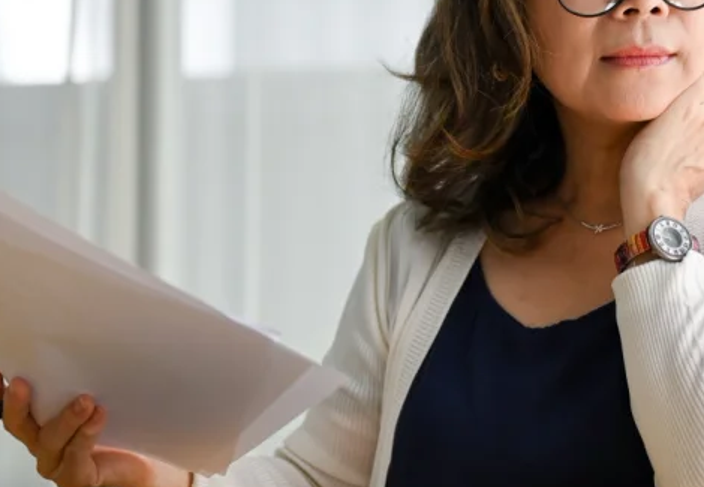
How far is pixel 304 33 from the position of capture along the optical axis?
125 inches

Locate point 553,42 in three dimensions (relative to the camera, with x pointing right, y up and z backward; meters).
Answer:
(0.23, 0.23, -1.61)

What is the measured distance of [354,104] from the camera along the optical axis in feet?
10.4

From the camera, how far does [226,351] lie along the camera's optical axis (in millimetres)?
1032

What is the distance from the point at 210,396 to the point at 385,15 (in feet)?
7.00

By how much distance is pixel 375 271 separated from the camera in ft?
5.59

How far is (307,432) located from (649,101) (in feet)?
1.73

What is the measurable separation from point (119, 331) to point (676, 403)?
500 mm

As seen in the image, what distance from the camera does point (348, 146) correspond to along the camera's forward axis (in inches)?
125

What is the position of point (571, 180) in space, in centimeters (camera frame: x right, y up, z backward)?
(26, 8, -174)

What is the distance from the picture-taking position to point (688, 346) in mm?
1252

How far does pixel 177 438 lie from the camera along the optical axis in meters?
1.22

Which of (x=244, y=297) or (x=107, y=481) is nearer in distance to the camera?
(x=107, y=481)

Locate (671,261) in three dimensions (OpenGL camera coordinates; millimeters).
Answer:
(293, -16, -1323)

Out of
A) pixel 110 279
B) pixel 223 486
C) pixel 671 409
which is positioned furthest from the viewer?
pixel 223 486

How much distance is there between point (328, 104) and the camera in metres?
3.17

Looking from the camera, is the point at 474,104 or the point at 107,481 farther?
the point at 474,104

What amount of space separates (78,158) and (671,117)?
198 centimetres

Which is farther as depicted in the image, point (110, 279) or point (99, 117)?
point (99, 117)

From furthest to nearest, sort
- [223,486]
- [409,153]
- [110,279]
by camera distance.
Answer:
[409,153]
[223,486]
[110,279]

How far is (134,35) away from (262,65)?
32 centimetres

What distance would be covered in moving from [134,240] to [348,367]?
1690 millimetres

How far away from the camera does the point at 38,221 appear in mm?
974
